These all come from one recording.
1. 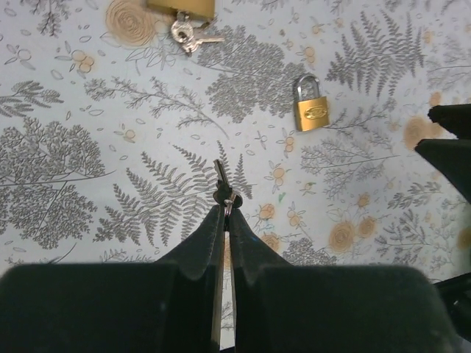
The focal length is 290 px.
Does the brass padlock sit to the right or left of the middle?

right

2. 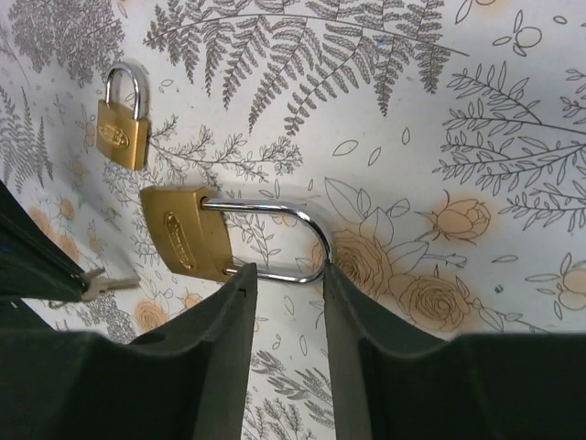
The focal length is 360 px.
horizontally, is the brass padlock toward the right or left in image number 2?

left

